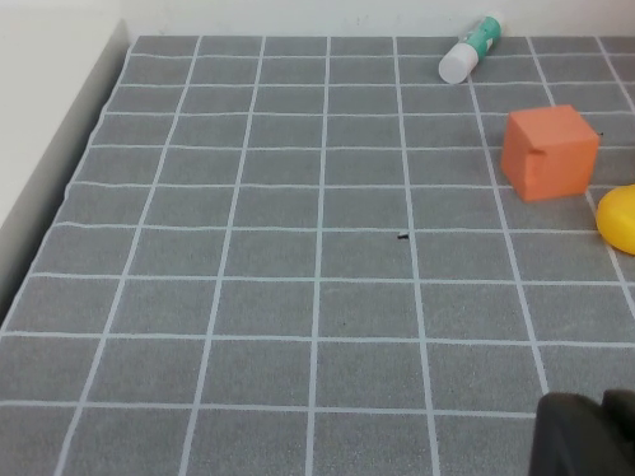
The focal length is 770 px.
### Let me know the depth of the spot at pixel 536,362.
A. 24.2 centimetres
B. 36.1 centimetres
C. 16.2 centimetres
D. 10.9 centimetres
B

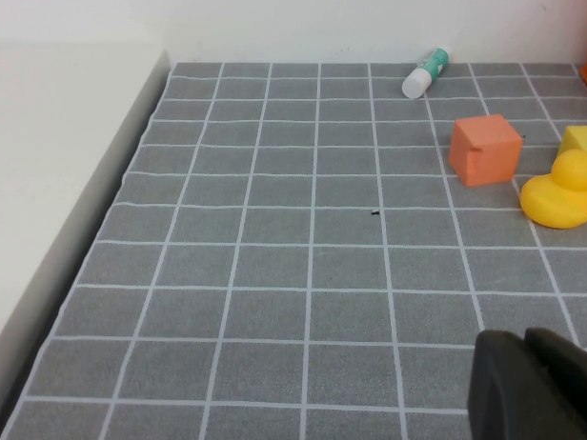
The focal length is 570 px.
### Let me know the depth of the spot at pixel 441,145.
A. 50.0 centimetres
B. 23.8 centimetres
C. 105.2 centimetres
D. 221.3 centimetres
A

